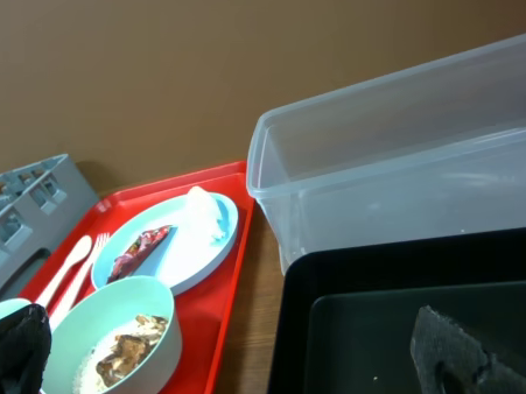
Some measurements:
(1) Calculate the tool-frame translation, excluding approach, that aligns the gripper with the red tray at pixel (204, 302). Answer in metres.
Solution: Left: 0.026 metres, then down: 0.179 metres
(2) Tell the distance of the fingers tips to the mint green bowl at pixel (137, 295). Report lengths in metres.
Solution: 0.286 metres
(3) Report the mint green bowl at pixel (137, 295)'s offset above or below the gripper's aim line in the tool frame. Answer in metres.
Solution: Down: 0.172 metres
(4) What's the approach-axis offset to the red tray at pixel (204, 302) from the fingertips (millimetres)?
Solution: 210 millimetres
